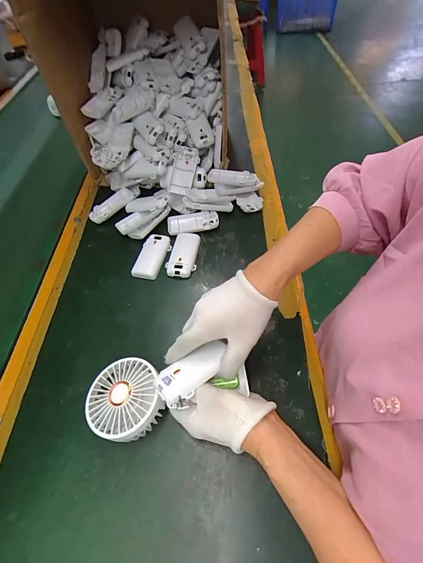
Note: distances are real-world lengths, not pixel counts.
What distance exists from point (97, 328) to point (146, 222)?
214mm

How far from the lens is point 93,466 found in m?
0.317

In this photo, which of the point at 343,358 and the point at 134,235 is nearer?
the point at 343,358

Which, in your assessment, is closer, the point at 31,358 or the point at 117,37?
the point at 31,358

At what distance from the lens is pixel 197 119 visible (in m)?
0.548

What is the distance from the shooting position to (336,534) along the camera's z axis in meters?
0.233

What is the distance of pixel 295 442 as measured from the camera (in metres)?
0.275

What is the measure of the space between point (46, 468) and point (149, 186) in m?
0.500

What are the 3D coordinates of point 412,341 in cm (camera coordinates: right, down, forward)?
(15.8, 4.7, 22.1)

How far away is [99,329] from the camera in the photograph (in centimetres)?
42.4

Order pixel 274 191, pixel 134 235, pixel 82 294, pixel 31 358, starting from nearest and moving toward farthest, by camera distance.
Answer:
pixel 31 358
pixel 82 294
pixel 134 235
pixel 274 191

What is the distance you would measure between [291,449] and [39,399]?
0.315 metres

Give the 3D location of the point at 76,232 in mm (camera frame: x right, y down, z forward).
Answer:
(-261, -95, 543)

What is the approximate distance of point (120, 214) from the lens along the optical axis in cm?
55.5

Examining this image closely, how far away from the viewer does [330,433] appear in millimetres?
318

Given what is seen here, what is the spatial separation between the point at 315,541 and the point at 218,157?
0.583 meters

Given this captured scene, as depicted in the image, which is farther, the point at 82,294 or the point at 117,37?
the point at 117,37

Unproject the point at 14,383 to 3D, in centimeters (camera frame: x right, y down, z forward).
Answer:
(-26.5, 13.7, 37.8)

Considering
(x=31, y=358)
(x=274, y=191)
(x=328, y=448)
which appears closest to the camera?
(x=328, y=448)

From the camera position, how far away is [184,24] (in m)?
0.541

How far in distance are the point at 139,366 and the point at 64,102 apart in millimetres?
494

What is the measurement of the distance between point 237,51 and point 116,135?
2.906 ft

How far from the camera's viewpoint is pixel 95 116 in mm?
546
